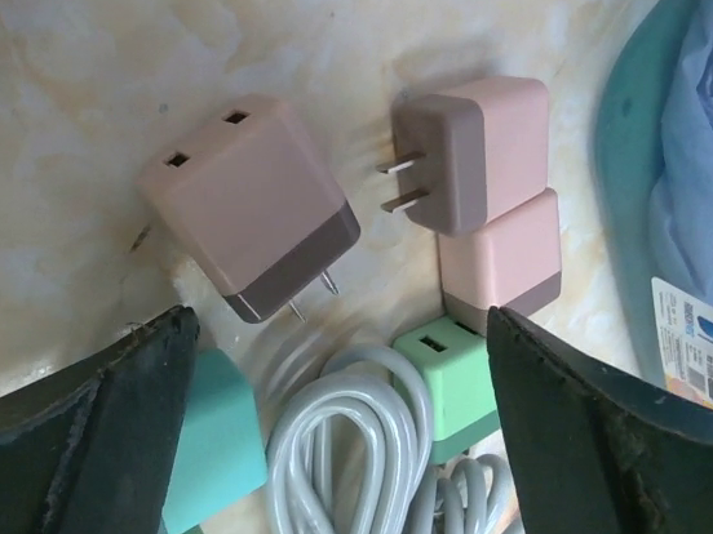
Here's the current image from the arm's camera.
- would 3 centimetres of forward travel leave the gripper short of the pink plug at 248,205
A) No B) Yes
- A
- Is the green plug at 448,382 left or right of the robot hand?
A) right B) left
- A
- How far does the pink plug at 248,205 sit to either side of the jaws?
A) right: 2.2 centimetres B) left: 2.2 centimetres
- B
- What's the along-axis gap between the gripper tips and the green plug at 448,382?
- 0.8 centimetres
